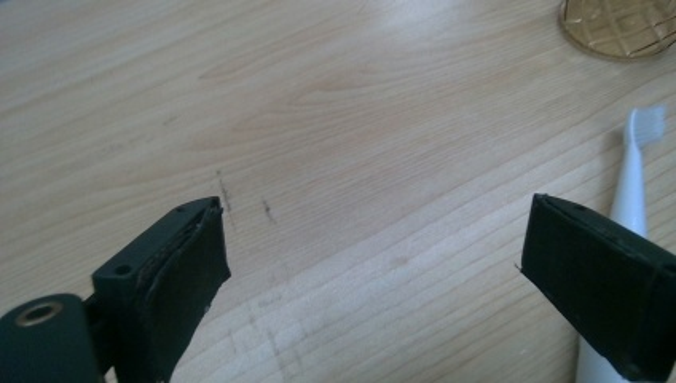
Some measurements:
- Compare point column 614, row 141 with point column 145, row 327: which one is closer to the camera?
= point column 145, row 327
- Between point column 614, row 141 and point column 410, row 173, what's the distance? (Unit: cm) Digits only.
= 11.7
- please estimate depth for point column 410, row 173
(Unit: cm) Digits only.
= 20.0
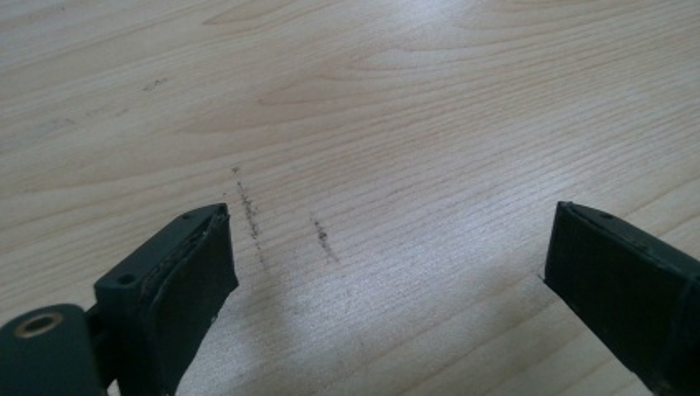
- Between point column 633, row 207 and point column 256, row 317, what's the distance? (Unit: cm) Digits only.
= 13.0
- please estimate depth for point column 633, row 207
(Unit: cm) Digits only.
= 12.1
